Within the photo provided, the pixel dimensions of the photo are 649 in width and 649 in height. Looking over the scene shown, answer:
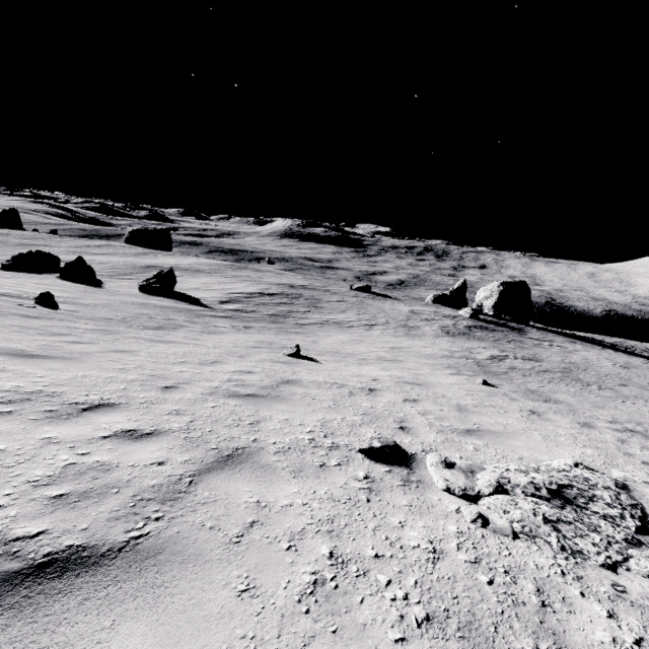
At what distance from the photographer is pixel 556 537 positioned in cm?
274

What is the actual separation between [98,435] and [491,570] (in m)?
3.86

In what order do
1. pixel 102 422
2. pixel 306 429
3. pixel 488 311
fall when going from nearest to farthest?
pixel 102 422
pixel 306 429
pixel 488 311

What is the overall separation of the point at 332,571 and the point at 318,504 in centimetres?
76

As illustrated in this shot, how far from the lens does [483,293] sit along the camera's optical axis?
48.0 m

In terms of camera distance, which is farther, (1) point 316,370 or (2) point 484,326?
(2) point 484,326

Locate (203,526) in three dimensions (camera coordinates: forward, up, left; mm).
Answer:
(2359, -1471, 881)

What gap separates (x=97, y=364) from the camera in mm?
6320

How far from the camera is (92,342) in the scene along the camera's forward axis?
8.30m

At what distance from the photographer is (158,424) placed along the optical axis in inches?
159

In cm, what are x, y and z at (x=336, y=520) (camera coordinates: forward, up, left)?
(270, -163, -10)

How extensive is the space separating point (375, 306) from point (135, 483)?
3297 cm

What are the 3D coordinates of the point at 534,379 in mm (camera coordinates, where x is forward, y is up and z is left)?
(14109, -2403, -9149)

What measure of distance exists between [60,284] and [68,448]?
2699 centimetres

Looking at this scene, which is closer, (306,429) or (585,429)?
(306,429)

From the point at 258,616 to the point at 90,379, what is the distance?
505 cm

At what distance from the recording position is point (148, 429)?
3855 millimetres

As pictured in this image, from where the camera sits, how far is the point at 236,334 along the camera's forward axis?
50.2ft

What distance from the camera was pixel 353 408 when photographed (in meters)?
6.49

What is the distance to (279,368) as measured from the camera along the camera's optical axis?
912 cm

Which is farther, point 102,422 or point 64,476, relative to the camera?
point 102,422

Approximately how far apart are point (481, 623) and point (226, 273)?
4777 cm

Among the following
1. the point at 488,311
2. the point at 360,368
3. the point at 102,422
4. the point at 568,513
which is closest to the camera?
the point at 568,513
